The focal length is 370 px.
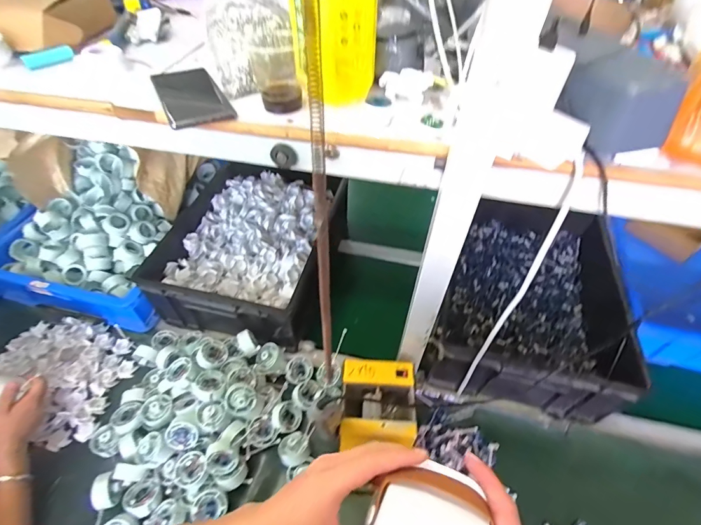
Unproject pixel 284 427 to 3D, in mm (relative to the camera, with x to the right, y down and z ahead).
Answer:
(-124, 311, 700)

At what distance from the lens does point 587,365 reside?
75.6 centimetres

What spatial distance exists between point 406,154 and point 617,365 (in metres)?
0.599

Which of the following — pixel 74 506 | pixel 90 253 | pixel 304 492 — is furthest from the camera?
pixel 90 253

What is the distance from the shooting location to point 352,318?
916 mm

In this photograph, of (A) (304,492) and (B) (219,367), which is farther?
(B) (219,367)

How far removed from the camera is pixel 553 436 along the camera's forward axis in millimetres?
719

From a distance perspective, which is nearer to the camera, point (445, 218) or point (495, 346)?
point (445, 218)

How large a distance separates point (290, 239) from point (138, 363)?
420mm

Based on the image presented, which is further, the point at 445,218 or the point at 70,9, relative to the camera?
the point at 70,9

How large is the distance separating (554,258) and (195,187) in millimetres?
981

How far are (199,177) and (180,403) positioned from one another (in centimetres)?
64.2

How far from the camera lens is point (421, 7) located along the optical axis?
0.615 meters

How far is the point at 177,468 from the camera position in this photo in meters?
0.640

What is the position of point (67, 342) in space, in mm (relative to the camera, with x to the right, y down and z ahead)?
(-612, 174, 803)

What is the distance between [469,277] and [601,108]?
1.941ft

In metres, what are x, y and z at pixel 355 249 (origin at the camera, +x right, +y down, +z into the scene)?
(0.015, -0.037, 1.059)

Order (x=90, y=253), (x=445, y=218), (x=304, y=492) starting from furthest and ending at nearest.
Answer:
(x=90, y=253)
(x=445, y=218)
(x=304, y=492)

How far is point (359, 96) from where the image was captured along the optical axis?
1.514ft

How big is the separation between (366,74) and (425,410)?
2.050ft

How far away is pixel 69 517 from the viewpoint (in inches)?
25.39

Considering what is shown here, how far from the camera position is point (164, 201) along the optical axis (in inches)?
36.52

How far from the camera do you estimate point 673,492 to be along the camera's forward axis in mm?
666
